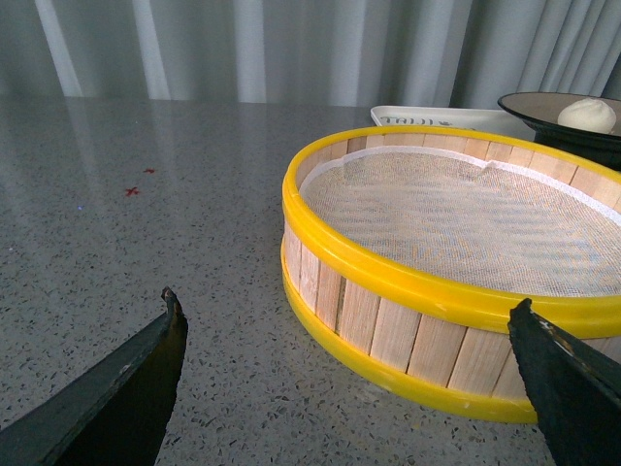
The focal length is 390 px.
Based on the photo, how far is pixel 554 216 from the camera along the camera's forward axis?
281mm

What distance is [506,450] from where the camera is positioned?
161 mm

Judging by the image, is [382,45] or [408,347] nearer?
[408,347]

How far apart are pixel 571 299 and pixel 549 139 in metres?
0.289

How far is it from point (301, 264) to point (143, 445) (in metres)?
0.130

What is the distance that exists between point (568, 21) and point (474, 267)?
588 mm

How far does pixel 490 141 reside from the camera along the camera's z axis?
0.313 meters

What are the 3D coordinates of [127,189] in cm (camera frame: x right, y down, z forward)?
(-16.8, -4.5, 35.4)

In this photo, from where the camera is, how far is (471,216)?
0.277m

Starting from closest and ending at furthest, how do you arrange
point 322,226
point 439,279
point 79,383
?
point 79,383
point 439,279
point 322,226

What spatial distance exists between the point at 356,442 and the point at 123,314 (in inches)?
5.70

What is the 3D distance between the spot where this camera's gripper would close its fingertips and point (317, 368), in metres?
0.102

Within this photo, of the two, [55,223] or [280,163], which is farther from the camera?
[280,163]

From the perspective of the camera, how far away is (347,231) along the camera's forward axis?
252 mm

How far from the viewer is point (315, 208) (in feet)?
0.863

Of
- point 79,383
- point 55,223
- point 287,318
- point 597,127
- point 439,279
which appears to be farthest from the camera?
point 597,127

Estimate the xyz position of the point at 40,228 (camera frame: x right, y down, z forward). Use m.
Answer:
(-0.206, -0.008, 0.293)

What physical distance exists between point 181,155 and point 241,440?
34.4 centimetres

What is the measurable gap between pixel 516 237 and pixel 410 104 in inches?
18.77

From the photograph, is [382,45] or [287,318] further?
[382,45]

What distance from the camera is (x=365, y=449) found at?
0.159 metres

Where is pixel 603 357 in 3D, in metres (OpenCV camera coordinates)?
(0.060, 0.024, 0.078)

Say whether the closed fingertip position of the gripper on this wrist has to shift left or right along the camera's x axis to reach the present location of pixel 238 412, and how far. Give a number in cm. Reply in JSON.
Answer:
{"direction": "left", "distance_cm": 4.1}

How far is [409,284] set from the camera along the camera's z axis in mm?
153

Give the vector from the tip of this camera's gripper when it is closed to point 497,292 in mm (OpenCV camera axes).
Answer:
(61, -1, 43)

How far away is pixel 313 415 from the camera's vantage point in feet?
0.562

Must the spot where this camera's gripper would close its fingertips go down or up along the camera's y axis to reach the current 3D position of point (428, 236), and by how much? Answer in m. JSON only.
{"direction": "up", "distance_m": 0.023}
